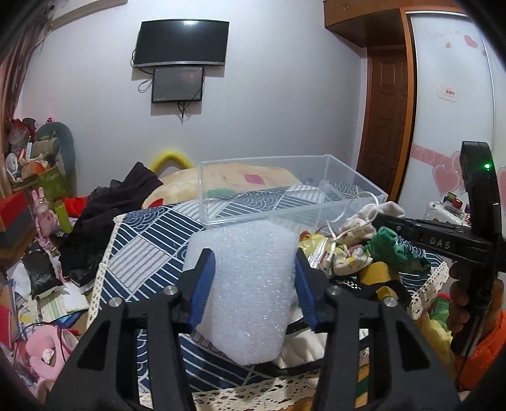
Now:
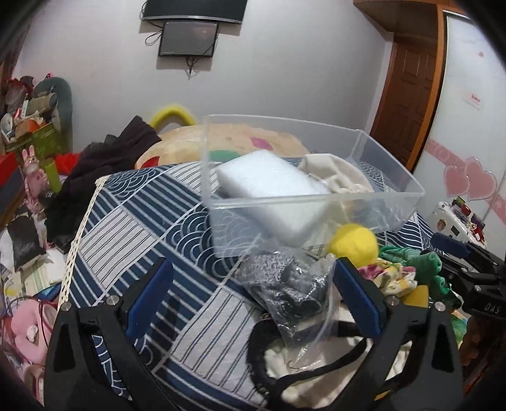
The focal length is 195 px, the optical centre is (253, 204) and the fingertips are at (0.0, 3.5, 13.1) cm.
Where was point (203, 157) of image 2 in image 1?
[199, 196]
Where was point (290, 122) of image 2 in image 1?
[274, 159]
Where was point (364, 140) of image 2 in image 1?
[332, 163]
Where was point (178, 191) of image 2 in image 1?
[184, 222]
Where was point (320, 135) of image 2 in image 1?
[300, 165]
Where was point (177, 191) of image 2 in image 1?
[183, 222]
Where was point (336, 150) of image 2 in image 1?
[314, 175]
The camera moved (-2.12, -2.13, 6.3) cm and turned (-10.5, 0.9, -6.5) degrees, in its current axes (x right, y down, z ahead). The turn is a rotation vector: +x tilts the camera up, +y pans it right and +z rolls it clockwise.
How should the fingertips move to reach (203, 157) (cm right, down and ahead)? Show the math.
Match in image 1: (199, 196)
Lens distortion: small
Without the rotation = (199, 196) rotated by (10.5, -0.9, 6.5) degrees = (197, 153)
Shift in x = 197 - 203 = -6 px, too small to triangulate
Depth by eye ≈ 14.8 cm
Right of the camera ≈ -4.0 cm
Down from the camera ≈ -3.7 cm
Offset = (right, down, depth) - fingertips = (-4.0, -3.7, 14.8) - (0.0, 3.5, 13.1) = (-4.0, -7.2, 1.7) cm
Between the fingers? no
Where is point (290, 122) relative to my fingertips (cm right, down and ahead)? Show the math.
Match in image 1: (274, 159)
Lens distortion: too large to triangulate
Depth by eye ≈ 24.5 cm
Right of the camera ≈ 5.1 cm
Down from the camera ≈ -11.2 cm
Offset = (right, down, depth) - fingertips = (5.1, -11.2, 24.5) - (0.0, 3.5, 13.1) = (5.1, -14.7, 11.4) cm
Between the fingers? no
